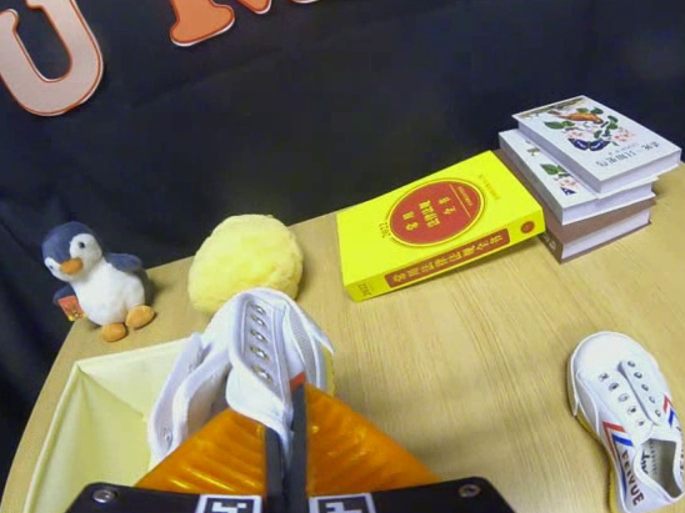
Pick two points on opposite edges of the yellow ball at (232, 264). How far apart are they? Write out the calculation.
True span ≈ 15.0 cm
Opposite edges: (188, 275), (300, 248)
Apparent span = √((300 - 188)² + (275 - 248)²) = 115 px
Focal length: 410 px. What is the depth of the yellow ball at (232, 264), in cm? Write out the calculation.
Depth = focal length · true span / apparent span = 410 · 15.0 / 115 = 53.5 cm
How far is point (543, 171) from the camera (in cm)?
47.7
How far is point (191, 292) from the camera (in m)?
0.521
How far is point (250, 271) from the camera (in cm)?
49.6
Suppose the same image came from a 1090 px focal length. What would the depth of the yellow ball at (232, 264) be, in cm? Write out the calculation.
Depth = focal length · true span / apparent span = 1090 · 15.0 / 115 = 142.2 cm
